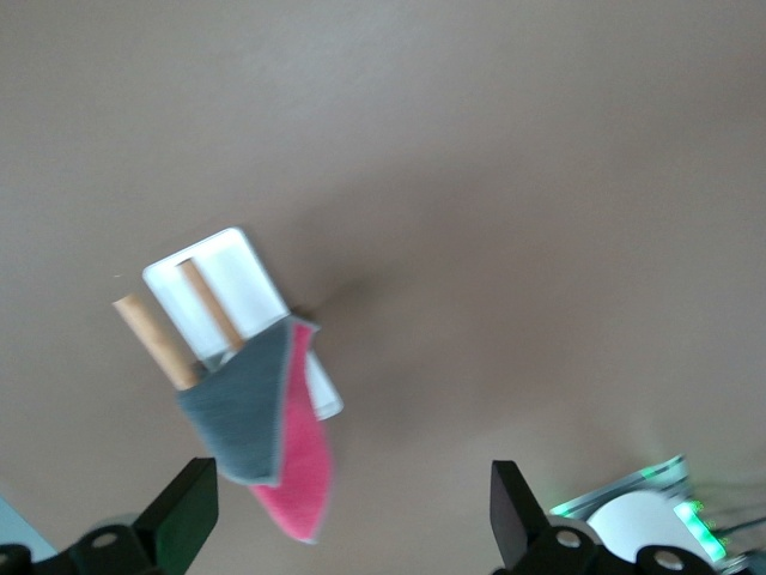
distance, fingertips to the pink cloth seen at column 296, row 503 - 27.8 cm
